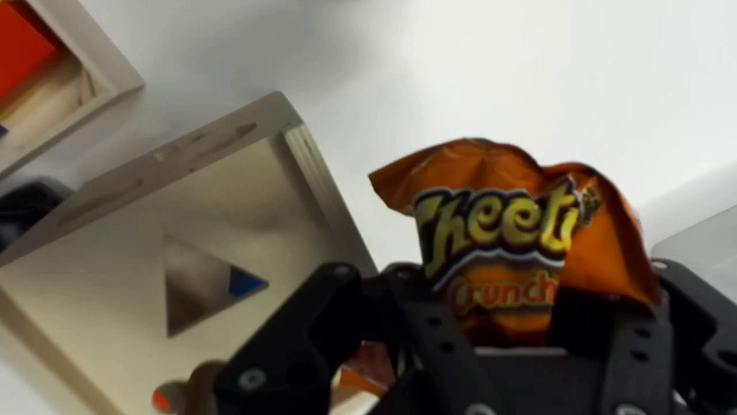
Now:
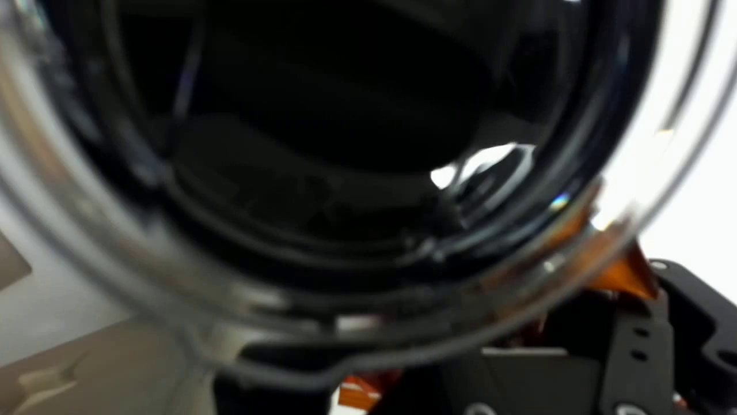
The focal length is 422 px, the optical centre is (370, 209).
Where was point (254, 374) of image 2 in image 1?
on the gripper
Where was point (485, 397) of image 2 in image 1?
on the gripper
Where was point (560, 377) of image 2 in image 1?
on the gripper
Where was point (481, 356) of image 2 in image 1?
on the gripper
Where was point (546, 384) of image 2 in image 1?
on the gripper
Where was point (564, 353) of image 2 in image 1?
on the gripper
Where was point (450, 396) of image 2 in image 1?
on the gripper
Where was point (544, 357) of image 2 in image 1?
on the gripper
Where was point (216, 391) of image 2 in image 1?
on the gripper
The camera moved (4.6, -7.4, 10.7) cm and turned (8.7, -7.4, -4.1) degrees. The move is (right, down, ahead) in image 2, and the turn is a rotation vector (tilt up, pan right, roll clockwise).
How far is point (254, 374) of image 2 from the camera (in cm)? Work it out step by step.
Same point in image 1: it moves with the camera, so can't triangulate
Depth by eye ≈ 8.7 cm
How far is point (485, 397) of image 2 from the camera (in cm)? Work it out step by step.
Same point in image 1: it moves with the camera, so can't triangulate
Depth by eye ≈ 7.3 cm
